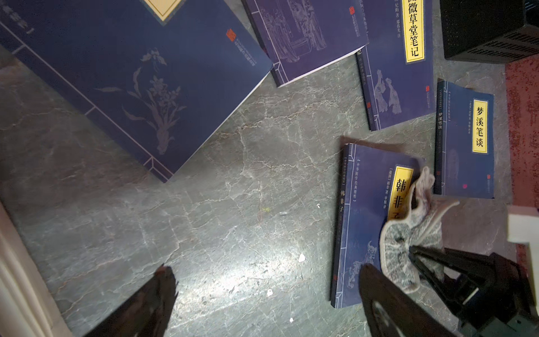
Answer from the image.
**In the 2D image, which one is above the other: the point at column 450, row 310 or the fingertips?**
the fingertips

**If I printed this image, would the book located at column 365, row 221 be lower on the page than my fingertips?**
no

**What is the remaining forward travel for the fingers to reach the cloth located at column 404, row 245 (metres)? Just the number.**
0.124

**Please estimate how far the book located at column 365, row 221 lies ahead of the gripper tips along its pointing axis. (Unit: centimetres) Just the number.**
12.6

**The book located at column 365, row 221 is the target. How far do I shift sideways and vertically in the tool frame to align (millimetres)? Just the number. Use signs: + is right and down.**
+127, +81

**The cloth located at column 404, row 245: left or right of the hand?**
right

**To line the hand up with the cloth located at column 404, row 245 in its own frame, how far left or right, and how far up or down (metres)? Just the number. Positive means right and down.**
+0.189, +0.118

